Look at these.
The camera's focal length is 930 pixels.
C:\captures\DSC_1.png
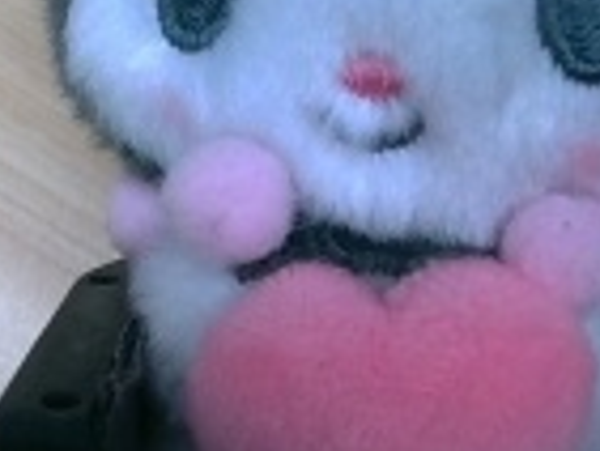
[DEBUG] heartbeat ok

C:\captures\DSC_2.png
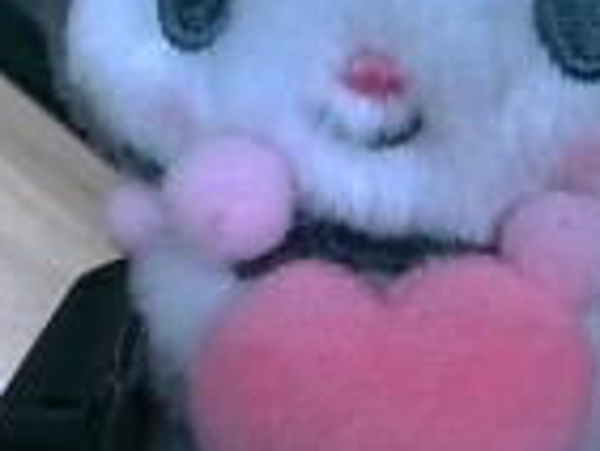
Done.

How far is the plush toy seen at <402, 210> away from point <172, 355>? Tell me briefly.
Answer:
About 1.0 inches.
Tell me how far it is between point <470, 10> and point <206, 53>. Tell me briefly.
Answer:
About 0.8 inches.
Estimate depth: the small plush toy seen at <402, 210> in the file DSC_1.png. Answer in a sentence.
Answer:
The camera is 2.8 inches from the small plush toy seen at <402, 210> in the file DSC_1.png.
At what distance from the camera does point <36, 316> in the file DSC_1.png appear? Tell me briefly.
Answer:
Looks like 6.3 inches.
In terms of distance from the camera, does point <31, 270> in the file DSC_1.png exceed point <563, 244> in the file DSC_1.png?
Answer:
yes
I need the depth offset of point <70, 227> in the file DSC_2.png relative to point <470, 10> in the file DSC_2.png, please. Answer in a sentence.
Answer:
It's 4.5 inches farther away.
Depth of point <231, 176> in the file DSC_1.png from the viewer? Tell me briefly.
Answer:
Roughly 2.7 inches from the viewpoint.
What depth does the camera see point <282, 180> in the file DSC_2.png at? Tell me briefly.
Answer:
About 2.8 inches.
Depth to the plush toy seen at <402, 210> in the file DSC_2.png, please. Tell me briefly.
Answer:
Maybe 2.8 inches.
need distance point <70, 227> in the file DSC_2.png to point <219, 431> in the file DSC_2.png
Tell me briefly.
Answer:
Best guess: 4.6 inches.
